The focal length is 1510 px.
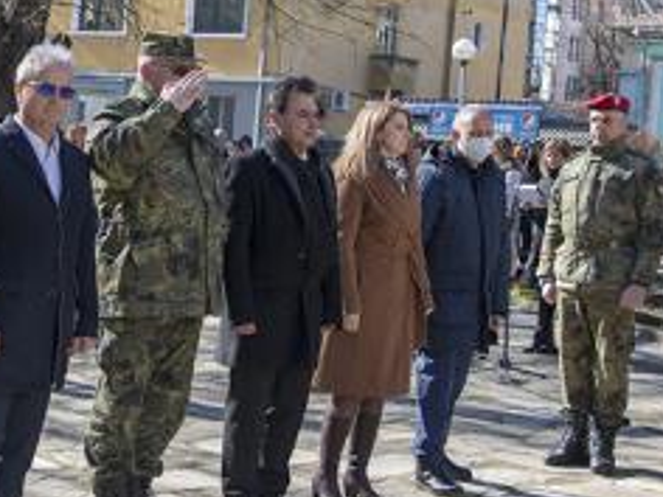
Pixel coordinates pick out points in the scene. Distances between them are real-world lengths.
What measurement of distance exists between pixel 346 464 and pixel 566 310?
1.61m

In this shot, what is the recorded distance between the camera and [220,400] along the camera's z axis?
9.73 m

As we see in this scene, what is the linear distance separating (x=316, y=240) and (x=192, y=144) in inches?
33.4

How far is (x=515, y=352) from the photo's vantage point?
13495 mm

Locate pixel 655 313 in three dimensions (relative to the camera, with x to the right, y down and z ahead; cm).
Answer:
(329, 65, 1585)

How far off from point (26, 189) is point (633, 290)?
3.91 meters

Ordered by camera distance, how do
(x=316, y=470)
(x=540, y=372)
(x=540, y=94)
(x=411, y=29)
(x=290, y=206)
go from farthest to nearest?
1. (x=540, y=94)
2. (x=411, y=29)
3. (x=540, y=372)
4. (x=316, y=470)
5. (x=290, y=206)

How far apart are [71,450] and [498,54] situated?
4262 centimetres

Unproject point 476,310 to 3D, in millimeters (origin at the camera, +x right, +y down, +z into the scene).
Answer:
(720, 308, 7708)

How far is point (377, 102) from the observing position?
7187 millimetres

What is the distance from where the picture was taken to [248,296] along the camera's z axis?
246 inches

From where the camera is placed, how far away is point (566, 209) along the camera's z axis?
847cm

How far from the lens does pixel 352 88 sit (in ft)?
140

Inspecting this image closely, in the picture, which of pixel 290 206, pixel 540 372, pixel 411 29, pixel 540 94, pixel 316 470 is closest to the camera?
pixel 290 206

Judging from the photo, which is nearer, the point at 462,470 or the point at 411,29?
the point at 462,470

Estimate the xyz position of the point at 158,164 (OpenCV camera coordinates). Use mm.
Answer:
(-657, -321, 5708)

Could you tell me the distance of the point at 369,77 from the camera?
141ft

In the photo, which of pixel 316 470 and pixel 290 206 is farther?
pixel 316 470

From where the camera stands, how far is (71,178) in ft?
18.1

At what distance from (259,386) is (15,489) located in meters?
1.25

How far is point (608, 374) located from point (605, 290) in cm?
46

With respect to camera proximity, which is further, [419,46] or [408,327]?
[419,46]

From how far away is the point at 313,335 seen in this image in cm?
642
